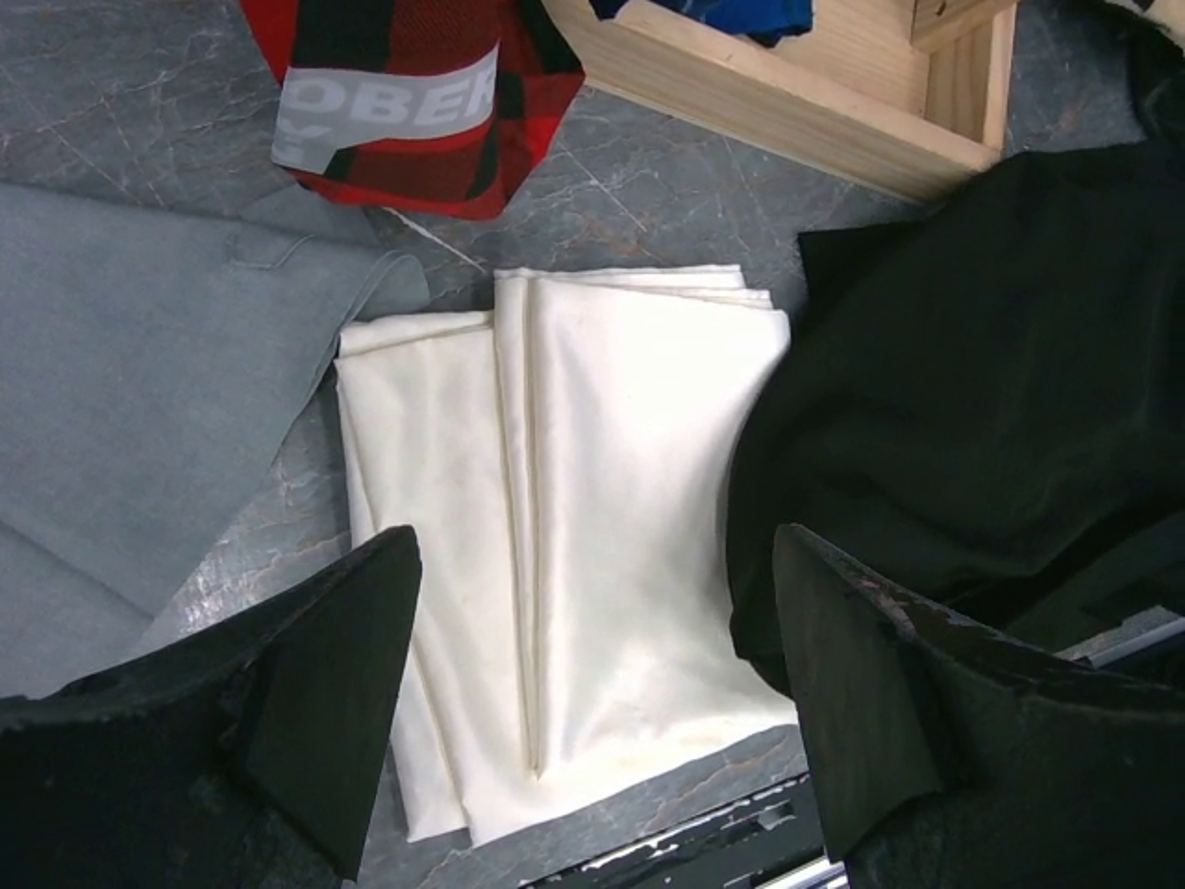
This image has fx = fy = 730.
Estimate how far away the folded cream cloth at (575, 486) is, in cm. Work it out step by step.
Actual size ≈ 24.7 cm
Edge pixels: (553, 273), (607, 796)
Size in the image = √((607 − 553)² + (796 − 273)²) = 526 px
Depth = focal length × actual size / size in the image = 730 × 24.7 / 526 = 34.3 cm
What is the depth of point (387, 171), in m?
0.203
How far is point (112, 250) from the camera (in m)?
0.279
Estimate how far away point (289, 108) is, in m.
0.162
